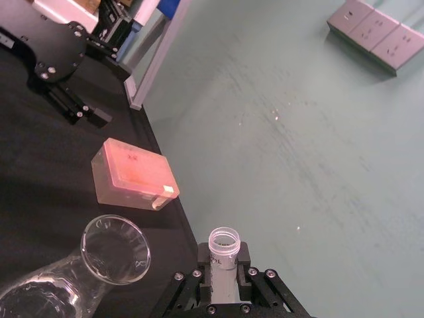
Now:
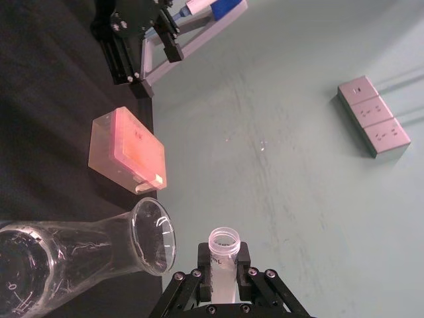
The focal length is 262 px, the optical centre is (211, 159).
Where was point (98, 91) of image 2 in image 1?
[88, 134]
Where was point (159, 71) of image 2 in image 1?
[142, 90]
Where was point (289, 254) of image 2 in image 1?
[342, 210]
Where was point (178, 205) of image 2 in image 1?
[219, 203]
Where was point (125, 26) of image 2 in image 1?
[53, 71]
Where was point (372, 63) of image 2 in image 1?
out of view
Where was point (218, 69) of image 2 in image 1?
[207, 61]
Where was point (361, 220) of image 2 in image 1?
[406, 146]
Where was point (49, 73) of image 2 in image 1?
[35, 138]
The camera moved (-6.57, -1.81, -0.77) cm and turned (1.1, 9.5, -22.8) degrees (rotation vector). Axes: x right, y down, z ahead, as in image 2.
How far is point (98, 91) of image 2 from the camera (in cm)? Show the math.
Same point in image 1: (88, 134)
Lens distortion: small
Corrected for the turn = (88, 134) rotated by (-1.1, -9.5, 22.8) degrees = (53, 78)
Shift in x = 53 - 98 = -45 px
Pixels from centre = 53 - 211 = -158 px
Depth = (focal length * move right - pixels from centre * move ahead) / shift = (262 * (-6.57) - (-158) * (-0.77)) / (-45) = (-1721.34 - 121.66) / (-45) = -1843 / (-45) = 41.0 cm
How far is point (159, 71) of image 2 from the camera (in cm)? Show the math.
Same point in image 1: (142, 90)
Lens distortion: small
Corrected for the turn = (142, 90) rotated by (-1.1, -9.5, 22.8) degrees = (128, 61)
Shift in x = 128 - 159 = -31 px
Pixels from centre = 128 - 211 = -83 px
Depth = (focal length * move right - pixels from centre * move ahead) / shift = (262 * (-6.57) - (-83) * (-0.77)) / (-31) = (-1721.34 - 63.91) / (-31) = -1785.25 / (-31) = 57.6 cm
